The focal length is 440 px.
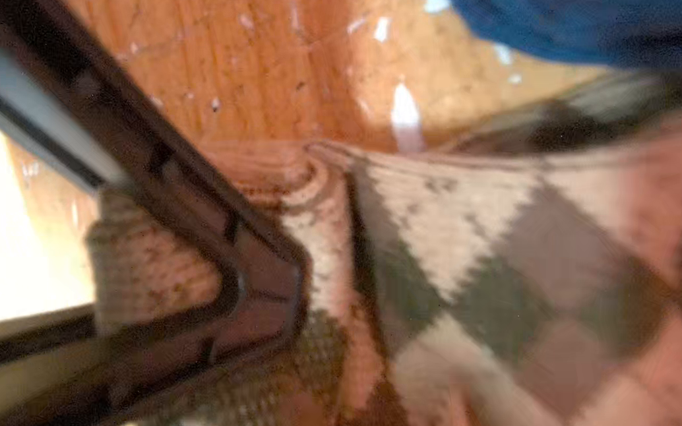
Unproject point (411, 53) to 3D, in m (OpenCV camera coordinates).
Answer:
(0.012, -0.027, 0.082)

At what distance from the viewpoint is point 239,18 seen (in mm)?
84

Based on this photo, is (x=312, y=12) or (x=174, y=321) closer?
(x=174, y=321)

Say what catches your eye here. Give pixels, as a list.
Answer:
- beige sock (607, 307)

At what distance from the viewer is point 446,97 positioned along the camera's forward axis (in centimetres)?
8.4

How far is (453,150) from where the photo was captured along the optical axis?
0.277ft

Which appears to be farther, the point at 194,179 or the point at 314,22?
the point at 314,22

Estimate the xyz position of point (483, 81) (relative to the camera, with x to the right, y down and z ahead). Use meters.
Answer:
(0.024, -0.022, 0.082)

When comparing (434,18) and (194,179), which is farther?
(434,18)

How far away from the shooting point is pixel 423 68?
8.3 centimetres

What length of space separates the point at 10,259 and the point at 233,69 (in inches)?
3.24

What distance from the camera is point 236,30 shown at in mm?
85

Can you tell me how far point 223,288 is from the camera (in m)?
0.064

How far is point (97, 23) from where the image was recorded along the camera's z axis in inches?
3.46

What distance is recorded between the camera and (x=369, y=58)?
83 millimetres

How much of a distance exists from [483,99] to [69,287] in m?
0.107
